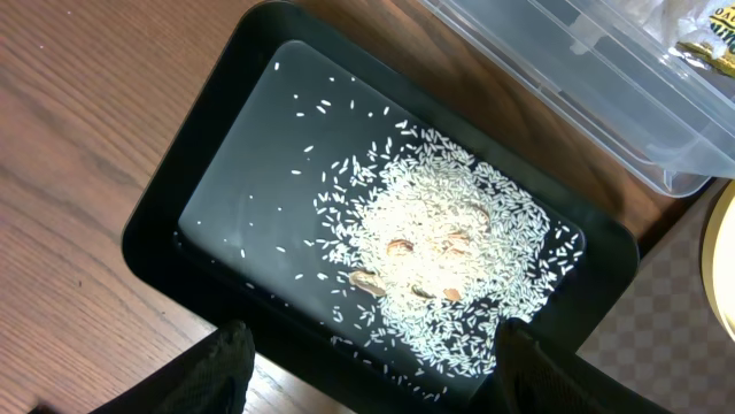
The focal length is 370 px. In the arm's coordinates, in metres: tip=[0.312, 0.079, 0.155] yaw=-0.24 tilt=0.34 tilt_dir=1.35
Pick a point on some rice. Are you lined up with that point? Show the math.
Rice: at (448, 253)
Spot straight below the gripper: (370, 229)
Gap right in the image ≈ 0.054 m
Gap up in the image ≈ -0.016 m
Image right, in the arm's axes = (cos(yaw), sin(yaw)) = (cos(-0.24), sin(-0.24)) = (0.971, -0.238)
Image up, in the arm's axes = (-sin(yaw), cos(yaw)) = (0.238, 0.971)
Move = gap right * image right + gap up * image up = 0.054 * (0.971, -0.238) + (-0.016) * (0.238, 0.971) = (0.049, -0.028) m
Target = tip + move = (0.312, 0.079) + (0.049, -0.028) = (0.361, 0.051) m
Distance to move = sqrt(0.049^2 + (-0.028)^2) = 0.056 m
Lined up (within 0.02 m)? 0.056 >= 0.02, so no
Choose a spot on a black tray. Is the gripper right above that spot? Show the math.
Black tray: at (172, 207)
Spot straight below the gripper: (370, 229)
Gap right in the image ≈ -0.131 m
Gap up in the image ≈ 0.014 m
Image right, in the arm's axes = (cos(yaw), sin(yaw)) = (cos(-0.24), sin(-0.24)) = (0.971, -0.238)
Image up, in the arm's axes = (-sin(yaw), cos(yaw)) = (0.238, 0.971)
Move = gap right * image right + gap up * image up = -0.131 * (0.971, -0.238) + 0.014 * (0.238, 0.971) = (-0.124, 0.045) m
Target = tip + move = (0.312, 0.079) + (-0.124, 0.045) = (0.188, 0.124) m
Distance to move = sqrt((-0.124)^2 + 0.045^2) = 0.132 m
Lined up (within 0.02 m)? 0.132 >= 0.02, so no
